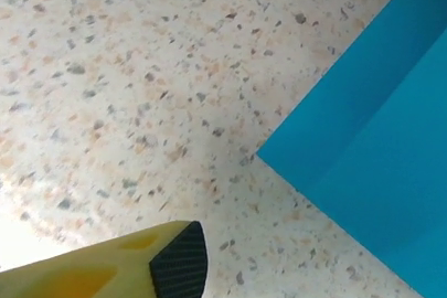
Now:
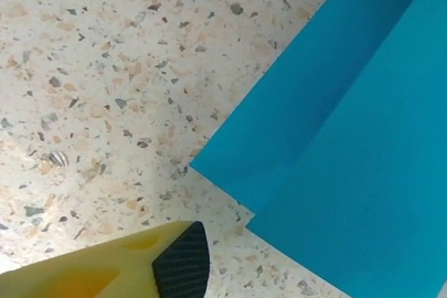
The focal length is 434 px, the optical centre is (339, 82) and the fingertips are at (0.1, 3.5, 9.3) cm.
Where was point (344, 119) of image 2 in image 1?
[393, 115]
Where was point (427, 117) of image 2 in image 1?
out of view
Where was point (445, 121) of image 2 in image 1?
out of view
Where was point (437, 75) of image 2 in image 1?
out of view
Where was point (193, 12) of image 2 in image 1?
[263, 21]
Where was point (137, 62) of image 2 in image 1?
[215, 62]
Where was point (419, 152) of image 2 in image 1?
out of view
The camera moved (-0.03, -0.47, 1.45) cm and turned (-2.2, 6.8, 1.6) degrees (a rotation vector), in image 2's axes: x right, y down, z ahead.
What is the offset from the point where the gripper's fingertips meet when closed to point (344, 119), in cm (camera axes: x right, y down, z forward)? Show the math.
Same point in image 1: (393, 115)
Lens distortion: small
Corrected for the turn = (393, 115) rotated by (2.2, -6.8, -1.6) degrees = (342, 97)
Disparity in y = 97 - 119 = -22 px
Pixels from centre = 97 - 82 = 15 px
Depth = (focal length * move down - pixels from centre * move ahead) / disparity = (434 * (-0.47) - 15 * 1.45) / (-22) = (-203.98 - 21.75) / (-22) = -225.73 / (-22) = 10.3 cm
Right of the camera = (x - centre x) * depth / focal length = (344 - 339) * 10.3 / 434 = 0.1 cm
Down from the camera = (y - centre y) * depth / focal length = (119 - 82) * 10.3 / 434 = 0.9 cm
Offset = (right, down, depth) - fingertips = (0.1, 0.9, 10.3) - (0.1, 3.5, 9.3) = (0.0, -2.6, 1.0) cm
Between the fingers? no
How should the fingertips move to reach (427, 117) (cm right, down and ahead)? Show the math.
Same point in image 1: out of view, so can't triangulate
Estimated depth ≈ 11.5 cm
Right of the camera = (x - centre x) * depth / focal length = (427 - 339) * 11.5 / 434 = 2.3 cm
Down from the camera = (y - centre y) * depth / focal length = (117 - 82) * 11.5 / 434 = 0.9 cm
Offset = (right, down, depth) - fingertips = (2.3, 0.9, 11.5) - (0.1, 3.5, 9.3) = (2.2, -2.6, 2.2) cm
Between the fingers? no
